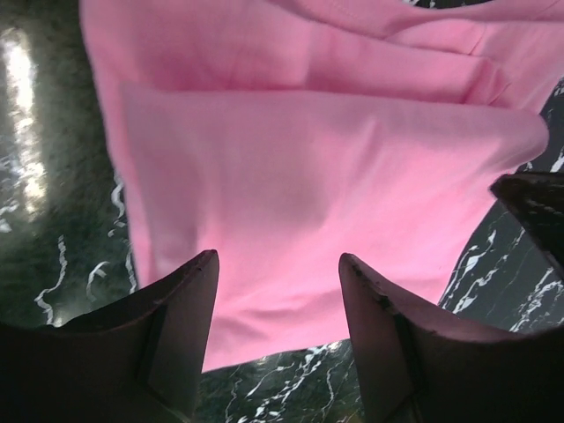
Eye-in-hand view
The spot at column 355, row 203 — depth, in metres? 0.174
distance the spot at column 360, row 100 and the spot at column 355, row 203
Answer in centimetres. 4.9
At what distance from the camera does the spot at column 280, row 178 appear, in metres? 0.153
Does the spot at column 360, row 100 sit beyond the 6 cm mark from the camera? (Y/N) Y
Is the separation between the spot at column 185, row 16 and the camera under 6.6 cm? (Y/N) N
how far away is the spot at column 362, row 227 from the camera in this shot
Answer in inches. 7.8
